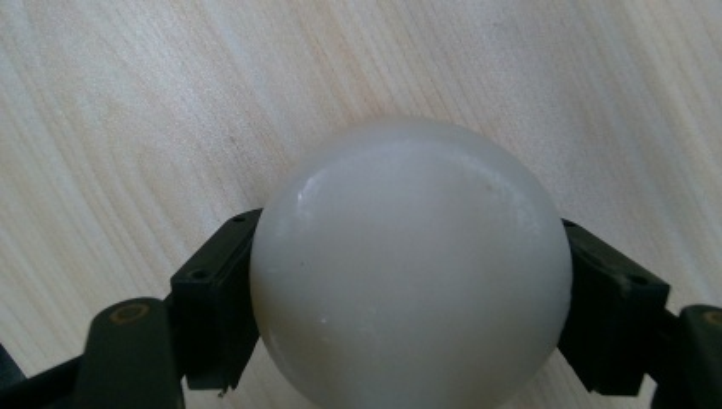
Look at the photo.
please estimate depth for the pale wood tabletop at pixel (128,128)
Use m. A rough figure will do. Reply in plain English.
The camera is 0.10 m from the pale wood tabletop at pixel (128,128).
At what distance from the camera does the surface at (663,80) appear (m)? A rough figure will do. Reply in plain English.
The camera is 0.10 m from the surface at (663,80).
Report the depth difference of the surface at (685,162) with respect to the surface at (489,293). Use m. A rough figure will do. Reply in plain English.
0.03 m behind.
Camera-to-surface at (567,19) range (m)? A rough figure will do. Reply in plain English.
Maybe 0.09 m.
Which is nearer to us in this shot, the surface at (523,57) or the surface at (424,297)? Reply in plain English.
The surface at (424,297) is closer.
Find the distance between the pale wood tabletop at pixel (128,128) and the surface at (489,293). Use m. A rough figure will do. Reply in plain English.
Just about 0.10 m.
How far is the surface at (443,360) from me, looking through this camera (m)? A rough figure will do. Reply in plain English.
0.07 m.
